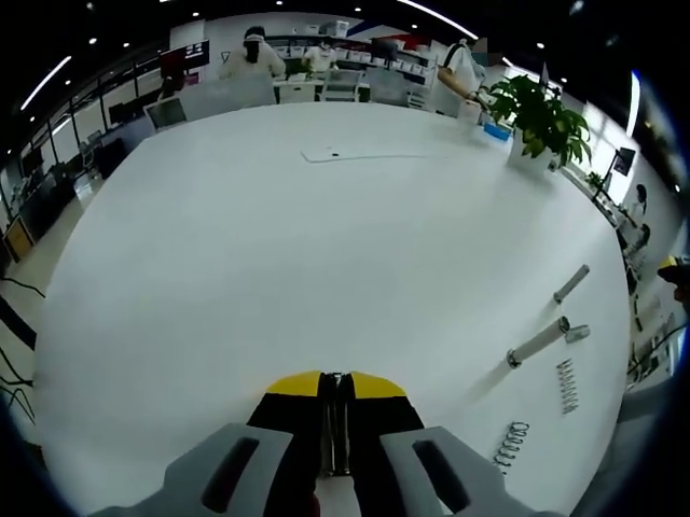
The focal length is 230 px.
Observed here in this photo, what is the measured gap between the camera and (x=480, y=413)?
107 millimetres

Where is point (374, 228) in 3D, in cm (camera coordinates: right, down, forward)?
(3.3, -3.8, 21.3)

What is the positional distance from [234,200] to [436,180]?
0.923 ft

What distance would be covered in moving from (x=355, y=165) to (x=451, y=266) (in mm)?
204

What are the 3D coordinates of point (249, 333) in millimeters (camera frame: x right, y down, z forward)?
(-58, 42, 136)

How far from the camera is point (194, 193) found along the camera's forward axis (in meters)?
0.240

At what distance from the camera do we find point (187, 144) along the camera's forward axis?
1.247 ft

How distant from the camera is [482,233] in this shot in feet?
0.758

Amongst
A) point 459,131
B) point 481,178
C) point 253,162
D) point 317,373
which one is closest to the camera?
point 317,373

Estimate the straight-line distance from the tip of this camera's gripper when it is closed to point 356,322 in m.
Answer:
0.041

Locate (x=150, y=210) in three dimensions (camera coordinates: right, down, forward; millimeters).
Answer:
(-247, -76, 215)

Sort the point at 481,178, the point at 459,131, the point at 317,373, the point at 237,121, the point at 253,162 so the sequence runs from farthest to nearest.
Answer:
1. the point at 459,131
2. the point at 237,121
3. the point at 481,178
4. the point at 253,162
5. the point at 317,373

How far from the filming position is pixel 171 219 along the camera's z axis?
20.5 cm

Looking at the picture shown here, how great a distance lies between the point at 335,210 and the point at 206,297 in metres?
0.148

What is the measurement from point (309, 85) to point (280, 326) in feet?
9.177

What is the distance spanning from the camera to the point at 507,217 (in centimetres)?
27.0

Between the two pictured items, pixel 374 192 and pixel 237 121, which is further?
pixel 237 121

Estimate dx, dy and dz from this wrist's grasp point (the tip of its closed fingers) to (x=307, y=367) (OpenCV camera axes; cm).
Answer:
(-2.2, 0.1, 1.1)

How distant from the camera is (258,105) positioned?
825mm

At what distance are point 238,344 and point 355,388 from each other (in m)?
0.084

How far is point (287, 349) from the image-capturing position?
5.21 inches

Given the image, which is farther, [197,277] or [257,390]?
[197,277]

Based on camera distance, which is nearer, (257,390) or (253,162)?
(257,390)

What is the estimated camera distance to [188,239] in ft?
0.610

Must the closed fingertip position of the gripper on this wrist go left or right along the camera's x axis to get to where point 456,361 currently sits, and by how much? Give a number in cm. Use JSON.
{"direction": "right", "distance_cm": 7.7}

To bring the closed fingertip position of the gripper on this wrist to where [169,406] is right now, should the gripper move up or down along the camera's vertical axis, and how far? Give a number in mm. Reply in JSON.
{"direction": "down", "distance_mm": 28}

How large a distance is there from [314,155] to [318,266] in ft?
0.731
